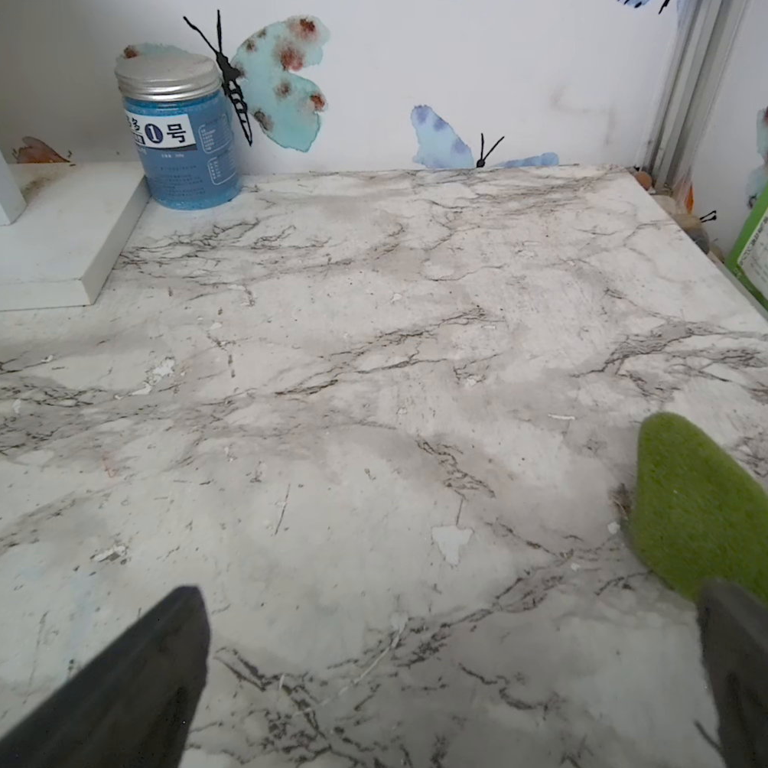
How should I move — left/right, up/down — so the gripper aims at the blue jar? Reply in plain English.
Getting the TCP in line with the blue jar takes 17.4 centimetres left and 6.0 centimetres up.
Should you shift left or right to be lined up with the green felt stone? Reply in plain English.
In this image, the green felt stone sits on the gripper's right.
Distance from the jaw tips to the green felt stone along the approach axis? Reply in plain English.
Moving straight along its axis, the tool tip reaches the level of the green felt stone after 6.9 centimetres.
